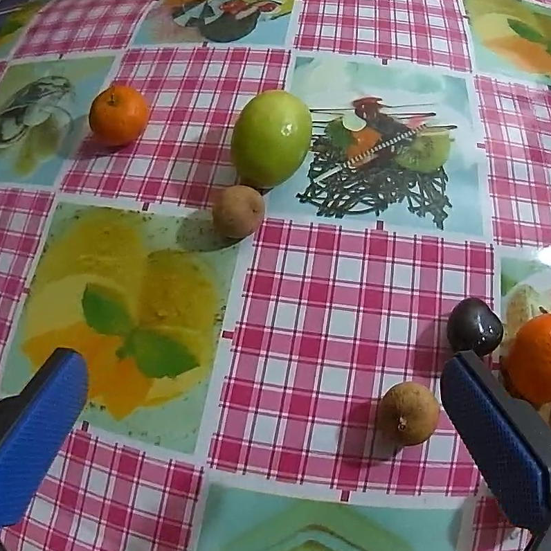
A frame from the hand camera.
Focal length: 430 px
> An instruction says 'move ___ from the dark plum to reach the green fruit at 271,138' in the camera's view. Which word would make it wrong, left or right?
Right.
> Moving straight from the camera at a steady speed, which of the small brown fruit at 403,412 or the small orange at 117,115 would be reached later?
The small orange.
> If the small orange at 117,115 were exchanged with the dark plum, would the small orange at 117,115 have to travel leftward in the camera's view?
No.
> To tow the small brown fruit at 403,412 toward the nearer side edge of the picture, do you pull it left?
No.
> If you guide a person facing the camera toward the small orange at 117,115 by clock directions, with 12 straight ahead, is it closer to 9 o'clock or 3 o'clock?
3 o'clock.
> To approach the green fruit at 271,138 from the side away from the small brown fruit at 403,412, do I come in from the right or left, in the camera view?
Left.
